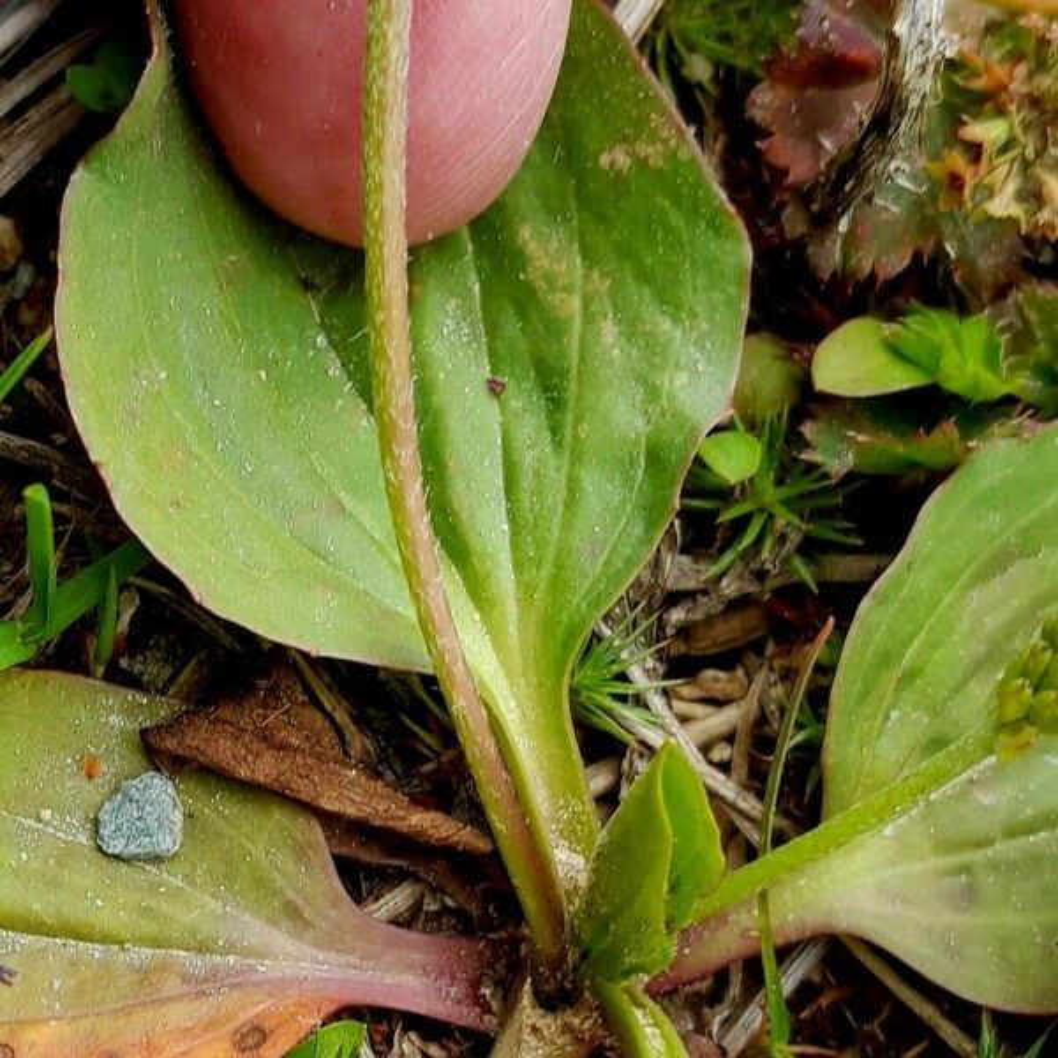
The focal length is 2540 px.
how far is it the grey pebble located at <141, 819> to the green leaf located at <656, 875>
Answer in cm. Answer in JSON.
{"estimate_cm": 2.5}

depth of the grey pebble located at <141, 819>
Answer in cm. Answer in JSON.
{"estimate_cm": 11.6}

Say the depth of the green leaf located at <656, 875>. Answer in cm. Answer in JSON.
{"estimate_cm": 10.7}

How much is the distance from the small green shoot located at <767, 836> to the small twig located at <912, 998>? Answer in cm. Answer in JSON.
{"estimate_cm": 1.2}

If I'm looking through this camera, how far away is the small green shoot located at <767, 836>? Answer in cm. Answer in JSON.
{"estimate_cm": 12.1}

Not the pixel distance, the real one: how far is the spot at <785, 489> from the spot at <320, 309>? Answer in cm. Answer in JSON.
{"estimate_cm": 2.5}

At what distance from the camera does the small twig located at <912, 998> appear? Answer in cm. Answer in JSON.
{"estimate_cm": 12.4}

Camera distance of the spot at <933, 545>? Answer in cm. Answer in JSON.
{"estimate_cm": 12.3}

